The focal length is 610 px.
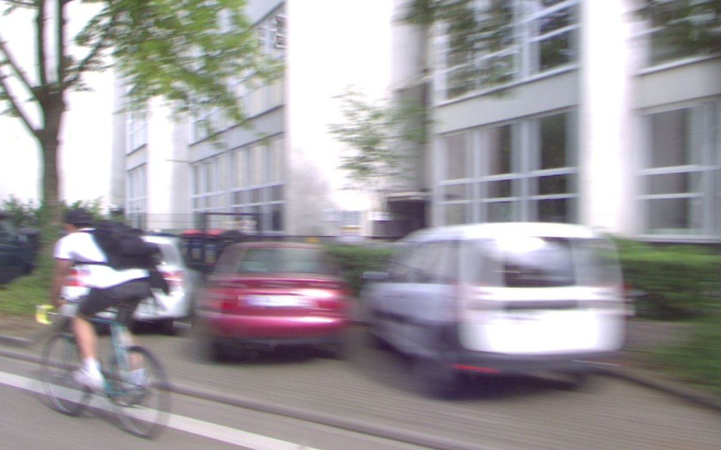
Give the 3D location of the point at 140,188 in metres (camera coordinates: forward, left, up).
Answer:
(33.10, 11.58, 1.84)

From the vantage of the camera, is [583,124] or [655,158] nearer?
[583,124]

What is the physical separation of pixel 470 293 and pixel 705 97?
33.3 ft

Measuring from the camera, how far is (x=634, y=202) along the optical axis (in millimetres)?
13887

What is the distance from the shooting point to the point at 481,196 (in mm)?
16358

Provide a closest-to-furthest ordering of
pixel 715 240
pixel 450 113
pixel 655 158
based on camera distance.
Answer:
pixel 715 240 < pixel 655 158 < pixel 450 113

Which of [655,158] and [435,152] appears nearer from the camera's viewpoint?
[655,158]

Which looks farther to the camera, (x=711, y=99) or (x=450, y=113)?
(x=450, y=113)

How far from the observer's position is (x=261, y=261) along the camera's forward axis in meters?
8.49

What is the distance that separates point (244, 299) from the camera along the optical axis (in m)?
6.77

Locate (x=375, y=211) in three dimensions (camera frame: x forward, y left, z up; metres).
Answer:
(19.03, -0.48, 0.39)

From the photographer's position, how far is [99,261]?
4706 mm

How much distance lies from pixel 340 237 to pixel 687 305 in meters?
7.79

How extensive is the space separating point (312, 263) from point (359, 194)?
34.0 feet

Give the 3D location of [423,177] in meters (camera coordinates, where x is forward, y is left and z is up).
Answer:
(19.87, -2.09, 1.50)

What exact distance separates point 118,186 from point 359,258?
2275 centimetres

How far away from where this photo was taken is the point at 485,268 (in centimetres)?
529

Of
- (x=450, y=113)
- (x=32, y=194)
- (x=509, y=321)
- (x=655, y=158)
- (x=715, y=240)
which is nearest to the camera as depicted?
(x=509, y=321)

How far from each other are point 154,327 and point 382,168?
37.2ft

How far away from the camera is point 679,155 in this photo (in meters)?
14.8

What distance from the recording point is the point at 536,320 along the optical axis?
207 inches

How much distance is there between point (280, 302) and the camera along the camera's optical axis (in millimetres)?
6786

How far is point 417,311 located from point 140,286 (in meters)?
2.89
